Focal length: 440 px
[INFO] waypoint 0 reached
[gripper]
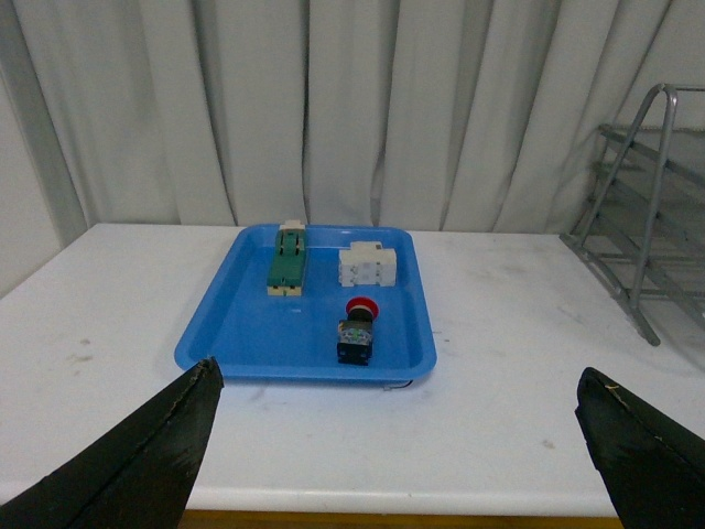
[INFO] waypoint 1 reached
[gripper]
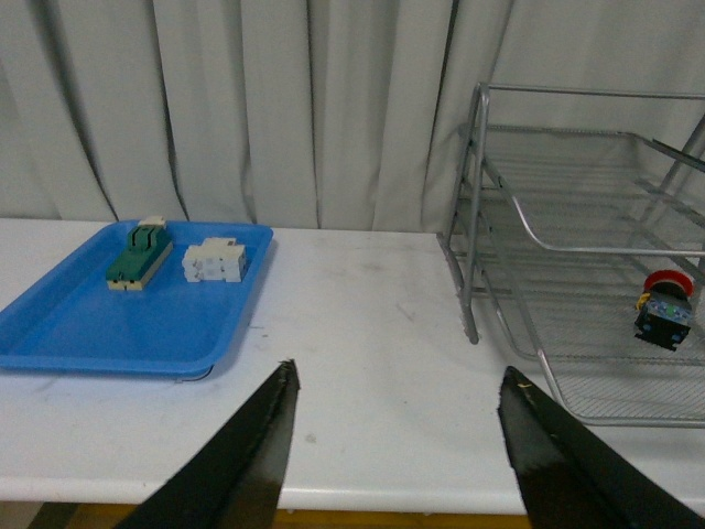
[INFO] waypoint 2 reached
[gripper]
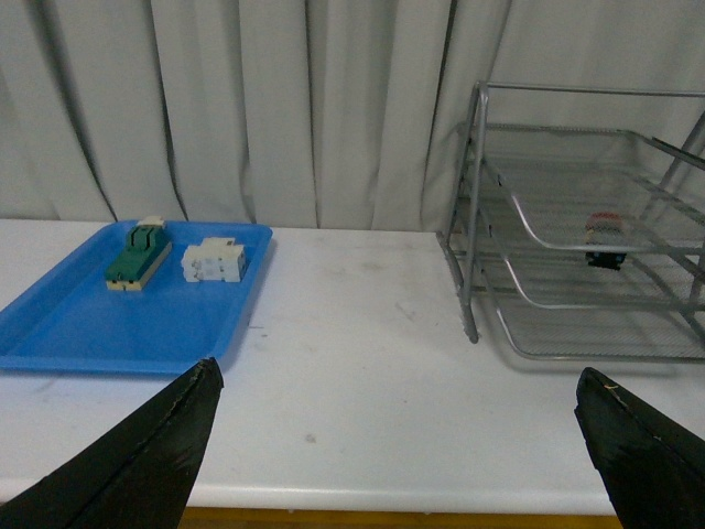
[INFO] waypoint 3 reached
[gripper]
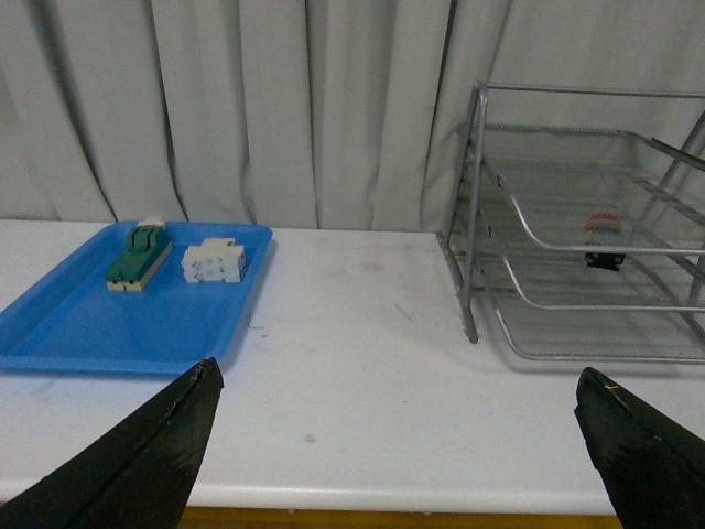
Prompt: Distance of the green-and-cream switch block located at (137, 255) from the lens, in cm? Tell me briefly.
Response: The depth is 61.5 centimeters.

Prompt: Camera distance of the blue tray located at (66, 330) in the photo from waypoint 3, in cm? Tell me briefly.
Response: I'd say 51.0 centimeters.

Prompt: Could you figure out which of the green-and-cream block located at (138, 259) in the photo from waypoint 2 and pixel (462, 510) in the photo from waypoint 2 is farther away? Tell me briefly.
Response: The green-and-cream block located at (138, 259) in the photo from waypoint 2, it's more distant.

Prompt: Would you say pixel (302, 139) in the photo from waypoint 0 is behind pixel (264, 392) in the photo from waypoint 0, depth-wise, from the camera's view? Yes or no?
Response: Yes.

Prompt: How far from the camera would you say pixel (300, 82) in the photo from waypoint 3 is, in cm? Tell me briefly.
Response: The depth is 59.9 centimeters.

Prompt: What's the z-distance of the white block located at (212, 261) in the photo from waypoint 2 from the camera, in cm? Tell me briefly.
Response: Estimated at 59.4 centimeters.

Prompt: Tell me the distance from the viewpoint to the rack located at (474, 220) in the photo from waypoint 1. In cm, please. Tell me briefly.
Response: Roughly 52.7 centimeters from the viewpoint.

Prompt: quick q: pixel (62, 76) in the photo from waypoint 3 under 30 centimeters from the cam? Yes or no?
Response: No.

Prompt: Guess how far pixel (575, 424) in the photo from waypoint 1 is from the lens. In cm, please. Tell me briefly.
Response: Close to 7.9 centimeters.

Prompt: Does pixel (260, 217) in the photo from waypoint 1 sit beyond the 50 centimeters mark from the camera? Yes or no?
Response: Yes.

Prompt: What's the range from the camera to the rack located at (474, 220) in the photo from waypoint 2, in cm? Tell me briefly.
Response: Around 52.3 centimeters.

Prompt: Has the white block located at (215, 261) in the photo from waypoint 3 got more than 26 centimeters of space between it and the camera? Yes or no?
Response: Yes.

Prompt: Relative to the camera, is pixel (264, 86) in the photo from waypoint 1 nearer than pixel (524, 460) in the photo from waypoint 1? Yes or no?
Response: No.

